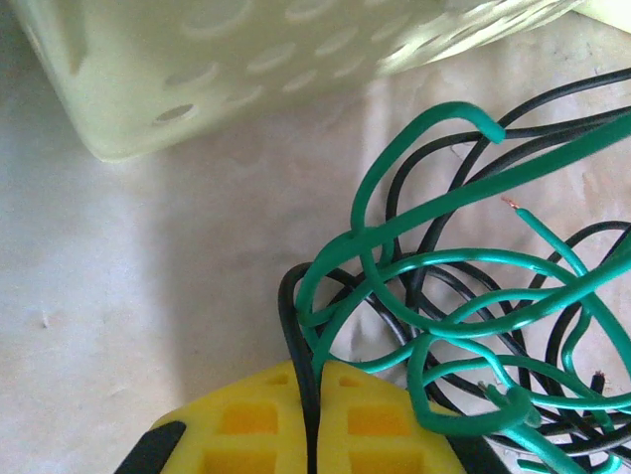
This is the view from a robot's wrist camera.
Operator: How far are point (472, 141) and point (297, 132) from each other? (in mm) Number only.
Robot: 69
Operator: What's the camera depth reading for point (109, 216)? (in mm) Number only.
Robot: 84
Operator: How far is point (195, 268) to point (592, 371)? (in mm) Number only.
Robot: 156
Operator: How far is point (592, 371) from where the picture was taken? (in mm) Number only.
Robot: 152
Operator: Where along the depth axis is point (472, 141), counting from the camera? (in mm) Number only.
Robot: 140
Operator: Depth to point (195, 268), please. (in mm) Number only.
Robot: 91
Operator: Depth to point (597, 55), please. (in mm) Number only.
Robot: 198
